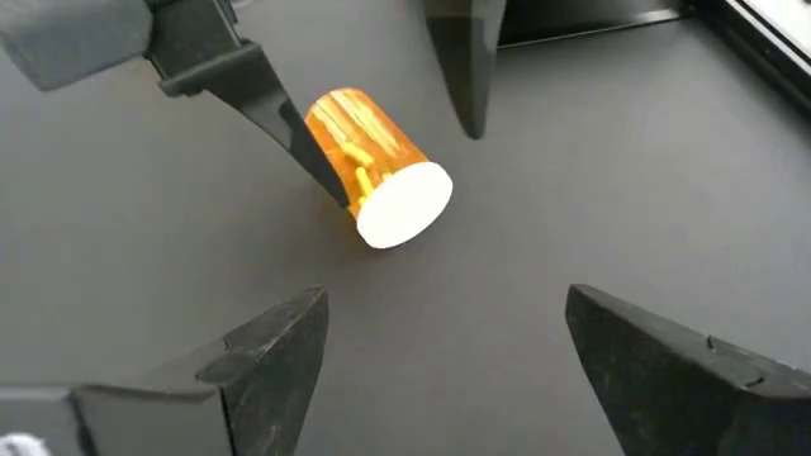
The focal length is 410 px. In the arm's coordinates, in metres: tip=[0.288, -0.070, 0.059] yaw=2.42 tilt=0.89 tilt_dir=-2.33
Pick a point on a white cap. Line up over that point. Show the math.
White cap: pixel (406, 205)
Where the gripper would land: (423, 361)
Gap right in the picture: about -0.009 m
Gap up in the picture: about 0.063 m
Picture right, in the arm's axes = (cos(yaw), sin(yaw)) = (cos(2.42), sin(2.42)) = (-0.751, 0.661)
Picture up, in the arm's axes = (-sin(yaw), cos(yaw)) = (-0.661, -0.751)
Move = gap right * picture right + gap up * picture up = -0.009 * (-0.751, 0.661) + 0.063 * (-0.661, -0.751) = (-0.035, -0.053) m
Goal = tip + move = (0.288, -0.070) + (-0.035, -0.053) = (0.253, -0.123) m
Length of the move = sqrt((-0.035)^2 + (-0.053)^2) = 0.064 m
Already lined up (within 0.02 m)? 0.064 >= 0.02, so no
